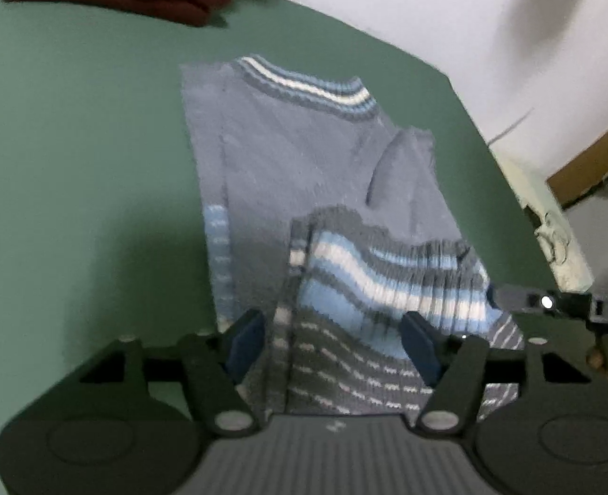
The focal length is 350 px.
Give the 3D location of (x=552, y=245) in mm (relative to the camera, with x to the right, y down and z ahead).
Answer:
(709, 1, 831)

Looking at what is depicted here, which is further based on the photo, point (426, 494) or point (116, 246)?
point (116, 246)

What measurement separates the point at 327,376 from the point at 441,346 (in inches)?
3.29

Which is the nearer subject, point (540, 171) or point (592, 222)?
point (540, 171)

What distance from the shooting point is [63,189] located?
0.162m

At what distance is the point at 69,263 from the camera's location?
148 mm

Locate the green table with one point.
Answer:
(68, 144)

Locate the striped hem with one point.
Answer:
[375, 276]

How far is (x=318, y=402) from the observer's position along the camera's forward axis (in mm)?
158

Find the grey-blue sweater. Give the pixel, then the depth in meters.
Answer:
(291, 153), 0.235 meters

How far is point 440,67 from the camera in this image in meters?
0.640

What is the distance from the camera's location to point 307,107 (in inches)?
11.50

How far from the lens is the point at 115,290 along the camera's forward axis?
0.156 metres

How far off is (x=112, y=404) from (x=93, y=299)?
0.107 meters

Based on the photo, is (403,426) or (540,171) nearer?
(403,426)

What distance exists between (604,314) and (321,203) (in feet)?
0.676

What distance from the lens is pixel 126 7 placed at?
250 millimetres

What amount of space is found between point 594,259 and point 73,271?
2.763 metres

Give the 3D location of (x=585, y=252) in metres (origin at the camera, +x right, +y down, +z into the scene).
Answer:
(1.987, 0.065, 1.926)

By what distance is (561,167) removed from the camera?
1.145 metres
